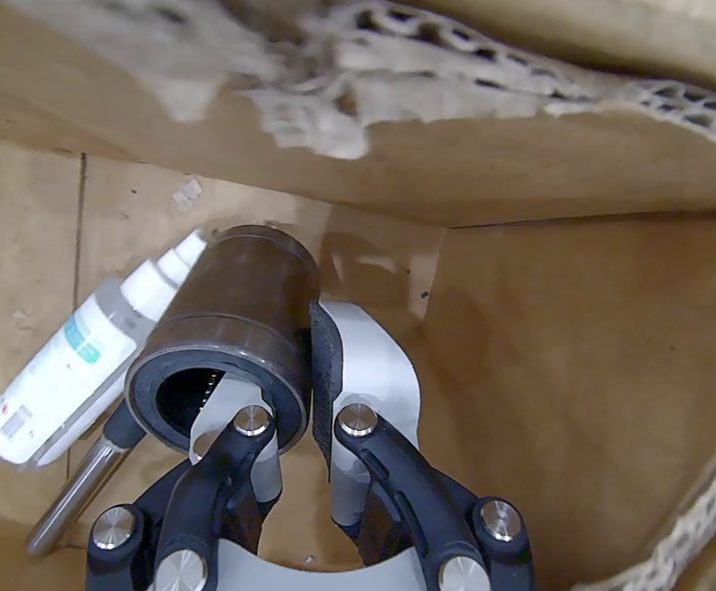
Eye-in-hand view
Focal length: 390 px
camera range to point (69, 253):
0.183 m
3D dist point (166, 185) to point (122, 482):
0.167 m
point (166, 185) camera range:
0.185 m
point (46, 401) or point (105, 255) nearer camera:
Point (46, 401)
